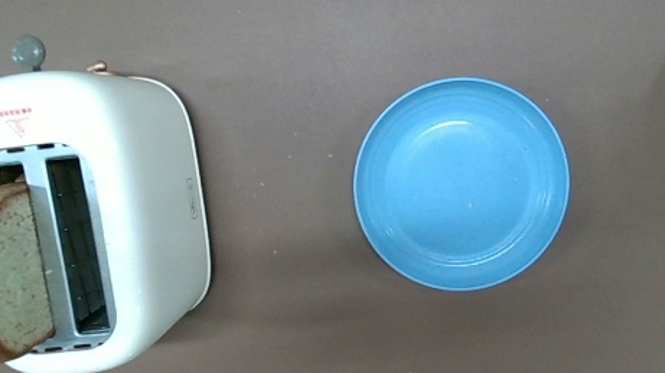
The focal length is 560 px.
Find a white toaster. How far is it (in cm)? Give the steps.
Location: (98, 141)
Edge pixels: (59, 71), (104, 370)
Size in the image = √((104 − 59)² + (370 − 71)²) = 302 px
True size ≈ 21.7 cm
Distance from the camera = focal length × true size ÷ size in the image = 560 × 21.7 ÷ 302 = 40.2 cm
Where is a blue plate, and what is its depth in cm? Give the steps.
Location: (460, 176)
Edge pixels: (354, 184), (569, 184)
Size in the image = 569 − 354 = 215 px
True size ≈ 19.9 cm
Distance from the camera = focal length × true size ÷ size in the image = 560 × 19.9 ÷ 215 = 51.8 cm
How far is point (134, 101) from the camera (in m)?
0.432
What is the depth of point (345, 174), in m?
0.544
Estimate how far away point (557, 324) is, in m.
0.556
